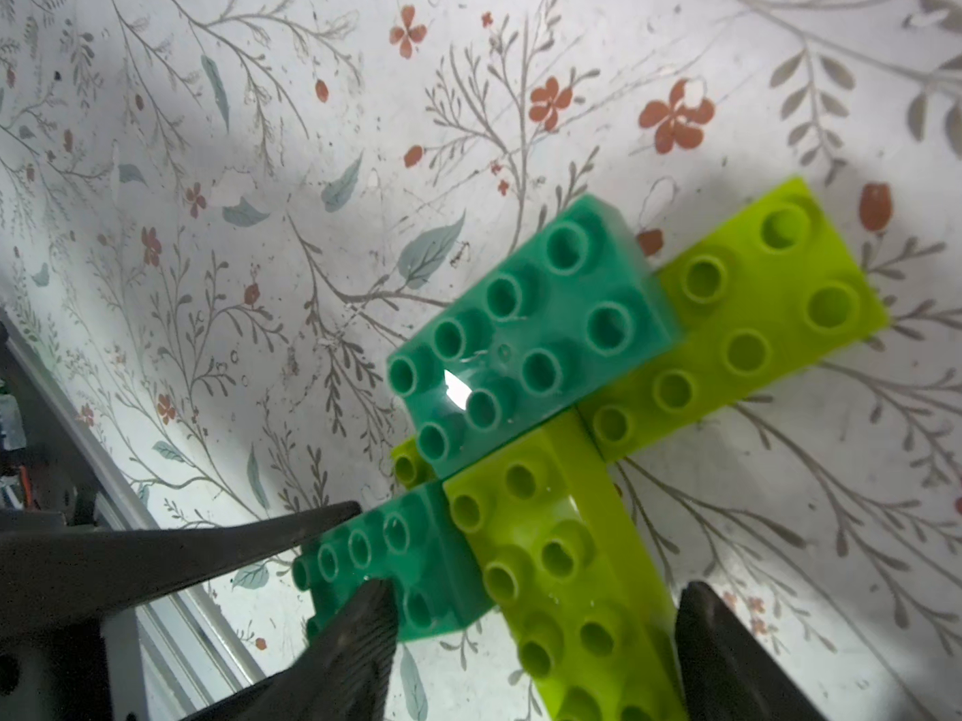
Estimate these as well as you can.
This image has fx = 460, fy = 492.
What horizontal-and-vertical displacement aligns the gripper with the lime green brick at (597,683) in inches? Reply in plain English.
In the wrist camera view, aligning the jaws with the lime green brick at (597,683) takes a move of 0.5 inches to the right and 0.3 inches down.
Tell me the distance from the camera to the lime green brick at (597,683). [inches] Reply in plain English.
In this image, the depth of the lime green brick at (597,683) is roughly 3.6 inches.
